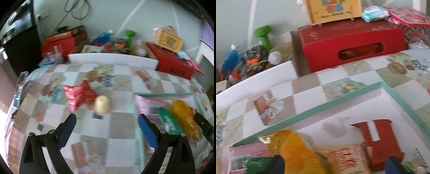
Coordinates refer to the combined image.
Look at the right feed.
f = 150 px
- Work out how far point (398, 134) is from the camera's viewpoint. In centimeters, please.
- about 18.8 centimeters
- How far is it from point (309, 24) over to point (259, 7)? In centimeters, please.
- about 23.4 centimeters
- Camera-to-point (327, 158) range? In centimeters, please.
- about 14.9 centimeters
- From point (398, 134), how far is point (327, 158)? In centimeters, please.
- about 11.5 centimeters
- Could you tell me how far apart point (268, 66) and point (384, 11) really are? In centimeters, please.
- about 45.7 centimeters
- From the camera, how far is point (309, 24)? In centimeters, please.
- about 60.2 centimeters
